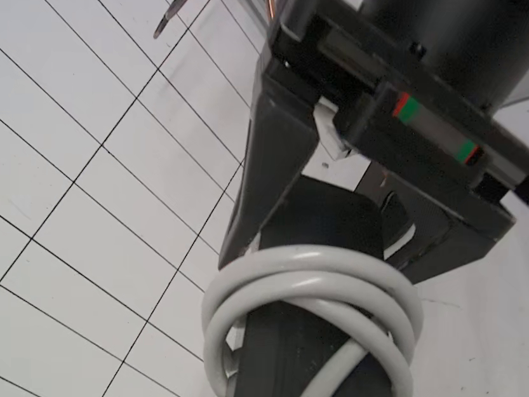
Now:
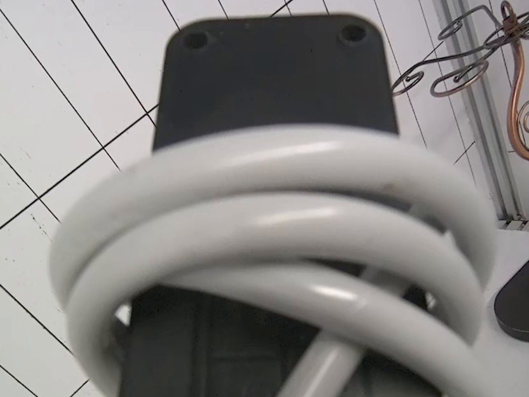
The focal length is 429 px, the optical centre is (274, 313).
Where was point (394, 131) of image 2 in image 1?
moved
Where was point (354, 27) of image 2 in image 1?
moved
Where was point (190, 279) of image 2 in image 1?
moved
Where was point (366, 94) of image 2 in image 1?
moved
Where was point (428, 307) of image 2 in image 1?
moved
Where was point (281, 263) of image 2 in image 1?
moved
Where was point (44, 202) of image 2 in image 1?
out of view
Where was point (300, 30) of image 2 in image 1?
moved
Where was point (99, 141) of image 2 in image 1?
out of view
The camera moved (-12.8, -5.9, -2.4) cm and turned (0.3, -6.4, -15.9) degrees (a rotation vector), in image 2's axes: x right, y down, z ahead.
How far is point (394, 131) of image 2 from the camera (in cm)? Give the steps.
Match in image 1: it moved, so can't triangulate
Depth by eye ≈ 8.5 cm
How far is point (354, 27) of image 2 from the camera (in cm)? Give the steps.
Match in image 1: it moved, so can't triangulate
Depth by eye ≈ 9.8 cm
